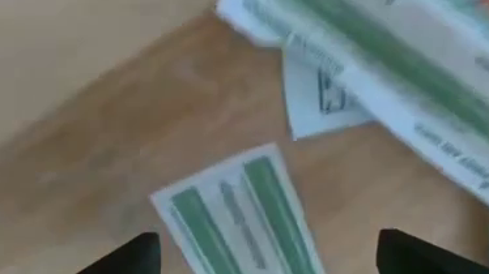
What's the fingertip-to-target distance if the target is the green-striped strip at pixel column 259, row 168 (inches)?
0.8 in.
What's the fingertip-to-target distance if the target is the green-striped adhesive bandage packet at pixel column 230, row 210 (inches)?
0.6 in.
